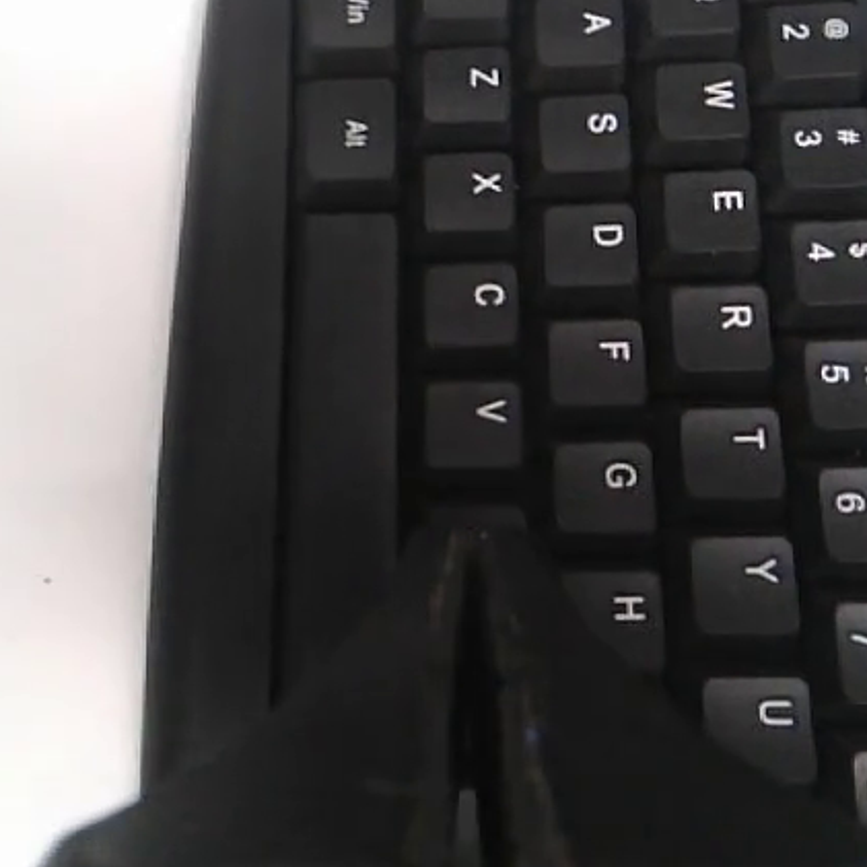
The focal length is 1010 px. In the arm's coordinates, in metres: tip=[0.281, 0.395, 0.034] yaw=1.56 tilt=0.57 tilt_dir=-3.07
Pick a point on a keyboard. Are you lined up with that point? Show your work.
Keyboard: at (602, 229)
Going straight down, the gripper lands at: (473, 645)
Offset right in the picture ≈ 0.019 m
Offset up in the picture ≈ 0.063 m
Picture right, in the arm's axes = (cos(yaw), sin(yaw)) = (cos(1.56), sin(1.56)) = (0.011, 1.000)
Picture up, in the arm's axes = (-sin(yaw), cos(yaw)) = (-1.000, 0.011)
Move = offset right · picture right + offset up · picture up = 0.019 · (0.011, 1.000) + 0.063 · (-1.000, 0.011) = (-0.063, 0.020) m
New position = tip + move = (0.281, 0.395) + (-0.063, 0.020) = (0.218, 0.415) m
Length of the move = √((-0.063)² + 0.020²) = 0.066 m
Lined up (within 0.02 m)? 0.066 ≥ 0.02, so no
